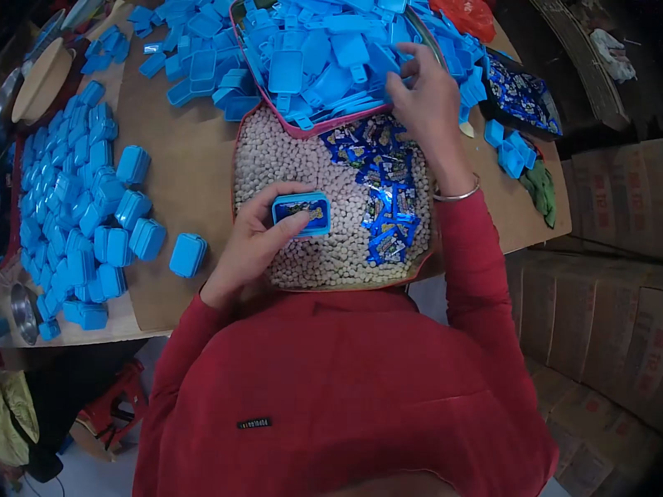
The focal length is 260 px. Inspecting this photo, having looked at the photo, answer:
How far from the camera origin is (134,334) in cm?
34.3

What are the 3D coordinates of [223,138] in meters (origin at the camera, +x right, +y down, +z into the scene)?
(-0.172, -0.180, 0.359)

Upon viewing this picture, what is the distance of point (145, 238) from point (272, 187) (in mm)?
227

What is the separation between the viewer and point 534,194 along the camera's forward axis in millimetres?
448

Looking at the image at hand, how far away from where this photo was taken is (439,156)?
0.232 meters

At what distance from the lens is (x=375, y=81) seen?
0.947 ft

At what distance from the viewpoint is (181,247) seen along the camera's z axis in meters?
0.312

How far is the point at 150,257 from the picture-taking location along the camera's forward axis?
320mm

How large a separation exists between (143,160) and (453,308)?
53.0cm

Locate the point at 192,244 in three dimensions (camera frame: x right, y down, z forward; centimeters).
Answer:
(-19.1, -0.7, 31.5)

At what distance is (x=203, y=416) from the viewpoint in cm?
15.7

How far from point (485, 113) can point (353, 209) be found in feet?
1.324

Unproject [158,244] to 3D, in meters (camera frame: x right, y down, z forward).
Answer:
(-0.267, -0.009, 0.330)

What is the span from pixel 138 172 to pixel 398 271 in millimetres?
442

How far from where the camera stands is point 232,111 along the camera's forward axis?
0.348 metres

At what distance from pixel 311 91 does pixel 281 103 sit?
43mm

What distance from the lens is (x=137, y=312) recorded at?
0.347 m

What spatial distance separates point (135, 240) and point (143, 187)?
10.5cm
